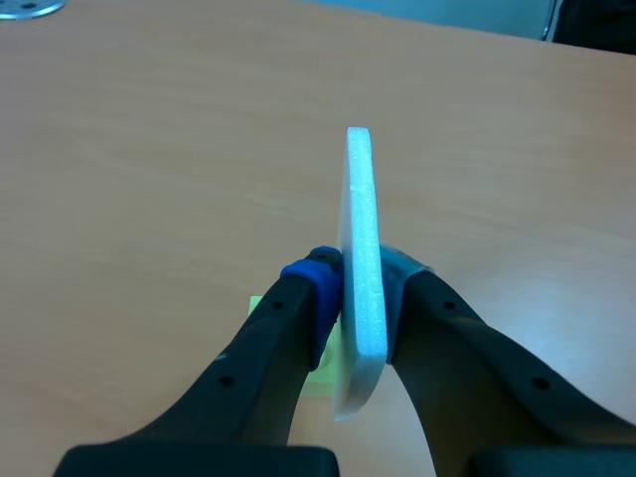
- Give the depth of the point at x=302, y=247 relative to the camera. Report lengths in inches.
= 8.8
- the camera and the point at x=105, y=101 less than 19 in apart? Yes or no?
= Yes
- Is the point at x=0, y=296 farther from the camera than the point at x=442, y=66, or is it the other way around?
= point at x=442, y=66
- Determine whether the point at x=44, y=92 is positioned farther from the camera than the point at x=564, y=302. Yes or no?
= Yes
- What's the camera's distance to the point at x=292, y=319? Report lengths in inches.
= 3.4
- What distance separates the point at x=44, y=92 from the point at x=0, y=296? Report lengths in inches.
= 7.1
- How far apart are the point at x=564, y=302 and the point at x=302, y=247 in real space, point to point? Report lengths in inches.
= 5.8
